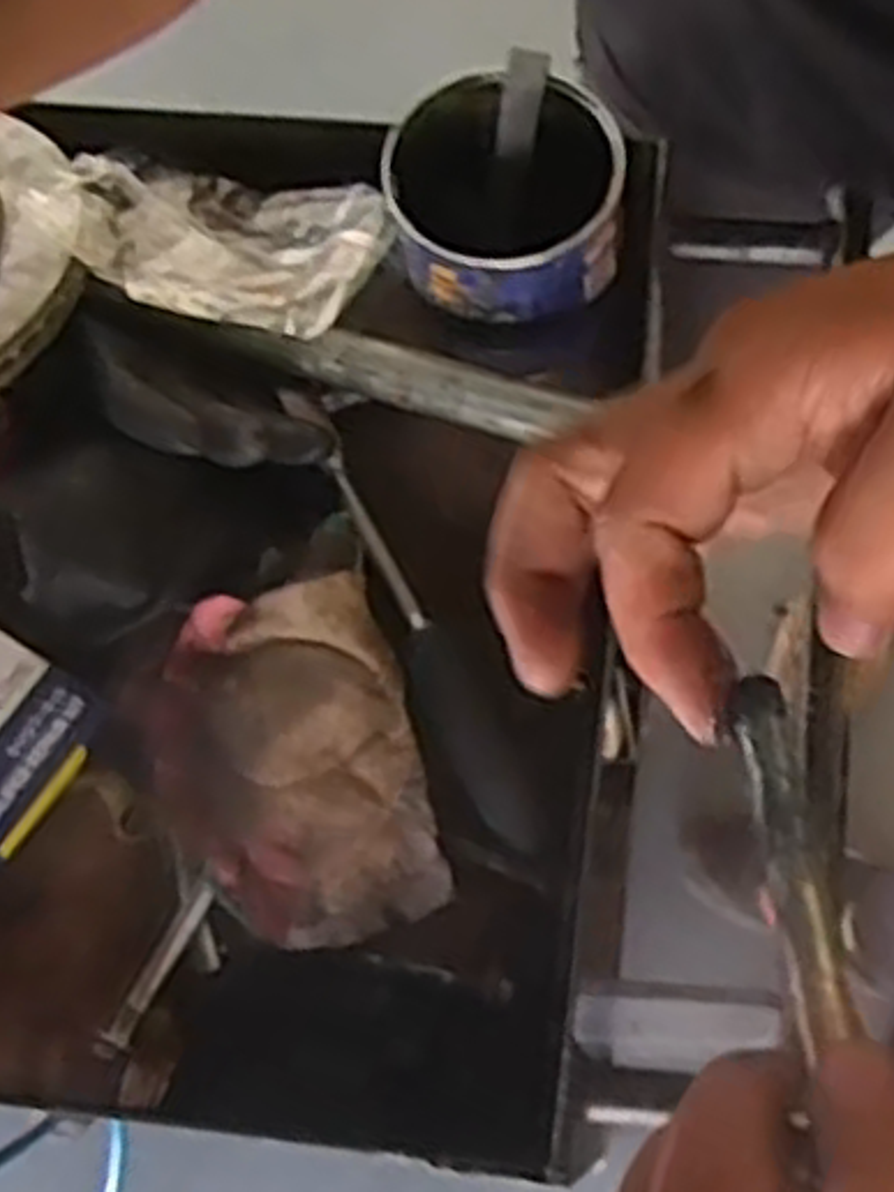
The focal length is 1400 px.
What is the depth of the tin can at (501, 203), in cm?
61.3
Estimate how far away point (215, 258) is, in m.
0.615
